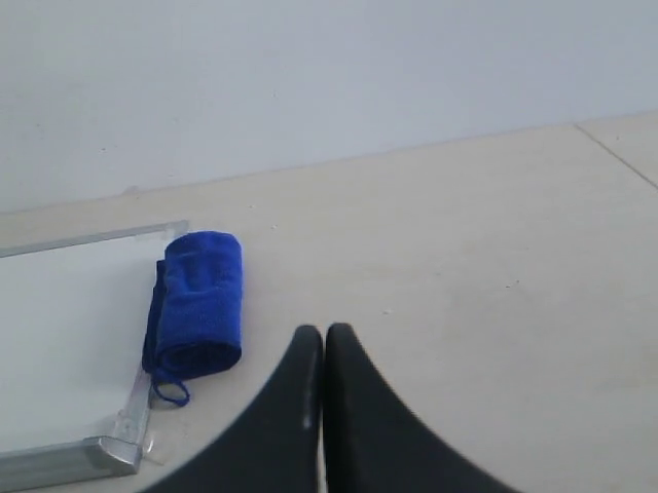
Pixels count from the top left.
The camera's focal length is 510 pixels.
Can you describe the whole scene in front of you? A rolled-up blue fabric item sits at the edge of a flat, white-surfaced object with a silvery frame, on a pale surface. A plain, light-coloured wall or panel is behind it, and dark, pointed gripper fingers reach in from the bottom. Much of the pale surface is empty.
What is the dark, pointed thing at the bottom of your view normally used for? It is a gripper, used for grasping and holding objects.
What is the distance between the blue cloth located at (198, 299) and the spot at pixel (654, 363), measured point to point in metres? Just the number. 0.336
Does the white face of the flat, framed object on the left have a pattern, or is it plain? It looks plain white, with no visible pattern.
Compared with the blue cloth located at (198, 299), is the tabletop located at (618, 157) farther from the camera? Yes.
The tabletop located at (618, 157) from the spot at pixel (391, 235), distance in metres? Just the number. 0.293
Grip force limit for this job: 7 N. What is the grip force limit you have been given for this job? 7 N
